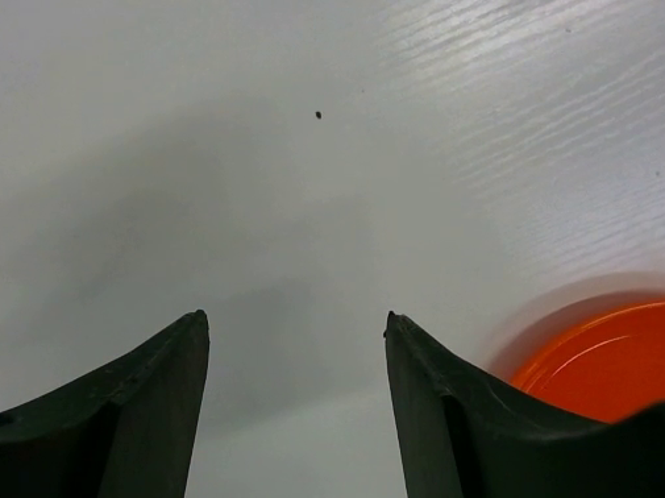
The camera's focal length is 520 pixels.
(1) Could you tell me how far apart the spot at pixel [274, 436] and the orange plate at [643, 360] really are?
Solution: 17.6 cm
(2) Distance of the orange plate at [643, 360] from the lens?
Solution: 23.2 cm
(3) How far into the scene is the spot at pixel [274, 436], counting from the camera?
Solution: 25.6 cm
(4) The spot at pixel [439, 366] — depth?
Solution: 10.0 cm
